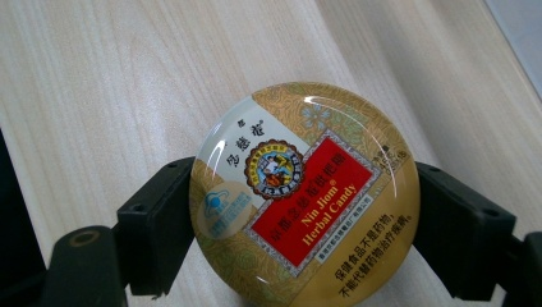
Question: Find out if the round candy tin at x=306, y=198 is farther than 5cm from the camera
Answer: yes

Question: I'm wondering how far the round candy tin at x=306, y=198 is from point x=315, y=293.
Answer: About 2.4cm, straight-line.

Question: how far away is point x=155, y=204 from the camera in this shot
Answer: Somewhere near 6.5cm.

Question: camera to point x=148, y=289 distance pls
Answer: About 6.6cm.

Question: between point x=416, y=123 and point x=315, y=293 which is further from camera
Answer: Point x=416, y=123 is the more distant one.

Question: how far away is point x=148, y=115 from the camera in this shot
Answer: It's 11.7cm away.

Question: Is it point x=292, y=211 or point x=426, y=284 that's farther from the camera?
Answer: It's point x=426, y=284.

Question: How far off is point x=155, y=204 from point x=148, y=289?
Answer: My estimate is 2.1cm.

